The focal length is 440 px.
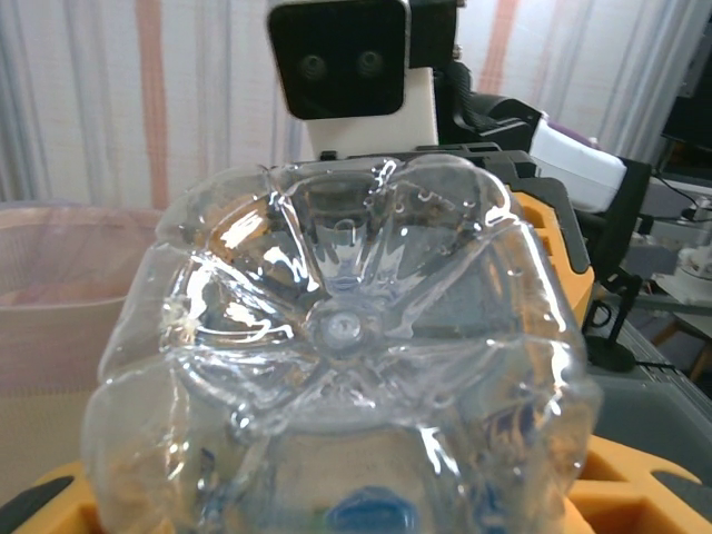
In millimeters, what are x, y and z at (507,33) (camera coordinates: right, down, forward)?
(236, -348, 649)

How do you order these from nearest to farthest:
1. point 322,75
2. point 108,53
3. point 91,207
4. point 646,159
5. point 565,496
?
point 565,496
point 322,75
point 91,207
point 108,53
point 646,159

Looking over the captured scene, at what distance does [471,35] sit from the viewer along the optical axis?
2.133 feet

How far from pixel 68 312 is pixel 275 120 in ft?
1.472

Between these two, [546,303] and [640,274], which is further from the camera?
[640,274]

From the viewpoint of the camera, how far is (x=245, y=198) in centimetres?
6.7

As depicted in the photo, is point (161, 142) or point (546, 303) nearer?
point (546, 303)

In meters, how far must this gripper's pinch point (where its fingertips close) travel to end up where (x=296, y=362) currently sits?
0.040

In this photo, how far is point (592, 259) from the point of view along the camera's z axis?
1.433ft

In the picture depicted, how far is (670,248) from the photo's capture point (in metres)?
0.981

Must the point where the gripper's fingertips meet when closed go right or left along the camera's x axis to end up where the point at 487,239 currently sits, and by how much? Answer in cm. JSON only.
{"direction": "right", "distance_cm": 2.0}

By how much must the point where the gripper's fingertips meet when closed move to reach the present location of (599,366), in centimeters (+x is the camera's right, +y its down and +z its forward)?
(48.3, 16.6, 74.7)

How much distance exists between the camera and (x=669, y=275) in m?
1.083

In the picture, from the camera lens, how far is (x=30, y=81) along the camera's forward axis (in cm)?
67.7

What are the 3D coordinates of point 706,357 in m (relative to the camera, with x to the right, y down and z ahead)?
(0.895, 0.235, 1.079)

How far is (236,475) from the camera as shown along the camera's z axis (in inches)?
2.05

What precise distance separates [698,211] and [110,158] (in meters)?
1.094

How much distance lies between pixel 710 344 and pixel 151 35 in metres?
1.426

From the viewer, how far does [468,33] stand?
2.130ft

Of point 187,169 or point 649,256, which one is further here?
point 649,256

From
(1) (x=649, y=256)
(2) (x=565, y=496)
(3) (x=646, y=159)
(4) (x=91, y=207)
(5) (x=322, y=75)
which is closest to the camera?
(2) (x=565, y=496)

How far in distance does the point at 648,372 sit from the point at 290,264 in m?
1.012

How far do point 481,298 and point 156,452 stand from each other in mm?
47

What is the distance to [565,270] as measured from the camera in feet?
0.420

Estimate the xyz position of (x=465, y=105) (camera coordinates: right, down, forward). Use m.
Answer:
(0.068, -0.095, 0.257)

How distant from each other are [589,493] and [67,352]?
1.443 ft

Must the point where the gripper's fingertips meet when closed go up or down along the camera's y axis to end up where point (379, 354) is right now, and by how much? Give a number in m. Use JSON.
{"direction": "up", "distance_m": 0.022}
